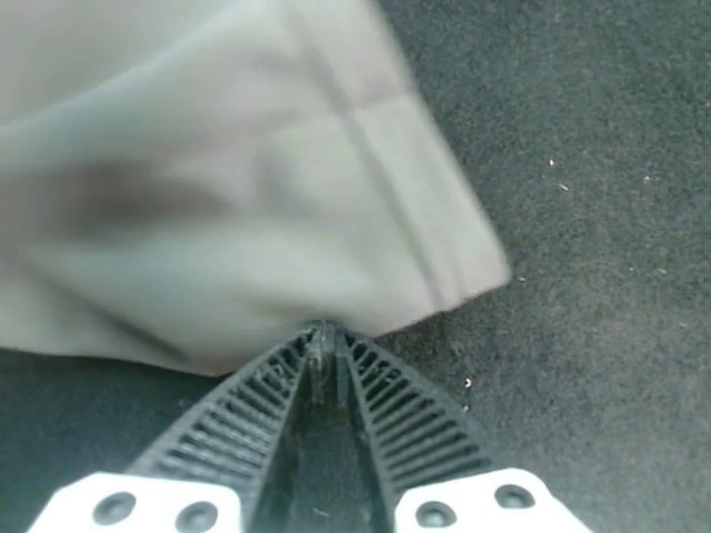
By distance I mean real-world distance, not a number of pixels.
Distance (point (40, 402), point (556, 212)):
16 centimetres
point (591, 240) distance from viewpoint:
14 centimetres
distance from camera to point (529, 234):
14 centimetres
point (113, 452) distance from viewpoint:
15 centimetres
point (627, 191) z-depth:
14 centimetres
range to point (40, 402):
15 centimetres
range to point (556, 212):
14 centimetres
